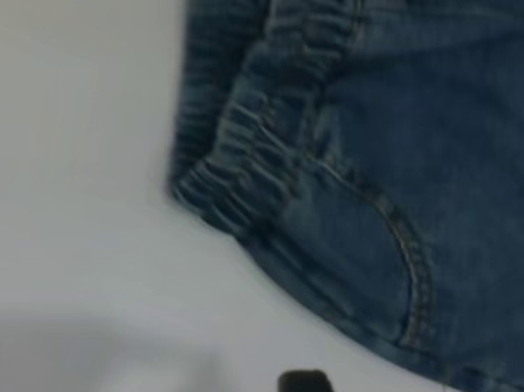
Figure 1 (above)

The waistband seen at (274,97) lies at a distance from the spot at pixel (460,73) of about 4 in.
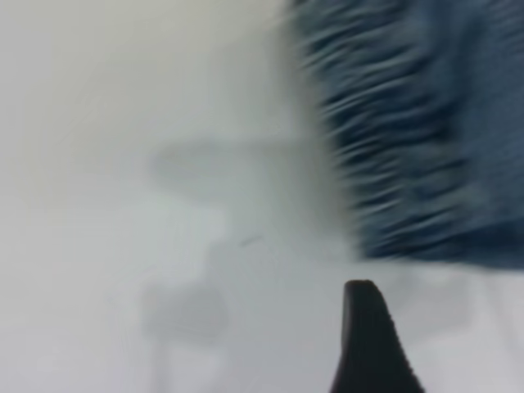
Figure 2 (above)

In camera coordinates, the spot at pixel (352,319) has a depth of 4 in.
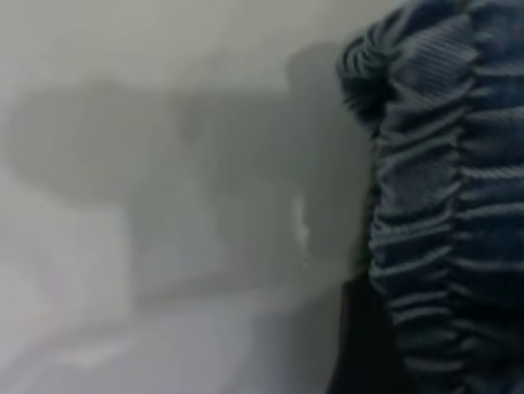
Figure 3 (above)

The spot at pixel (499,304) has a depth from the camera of 5 in.
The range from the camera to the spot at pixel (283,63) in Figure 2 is 10 in.
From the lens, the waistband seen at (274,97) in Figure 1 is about 15 in away.
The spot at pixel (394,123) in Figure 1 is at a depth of 16 in.
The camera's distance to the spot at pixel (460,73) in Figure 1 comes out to 16 in.
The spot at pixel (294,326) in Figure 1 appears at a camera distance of 16 in.
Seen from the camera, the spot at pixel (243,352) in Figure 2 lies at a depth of 9 in.
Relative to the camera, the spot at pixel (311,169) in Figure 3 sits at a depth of 6 in.
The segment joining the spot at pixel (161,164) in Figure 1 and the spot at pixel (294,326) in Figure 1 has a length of 4 in.
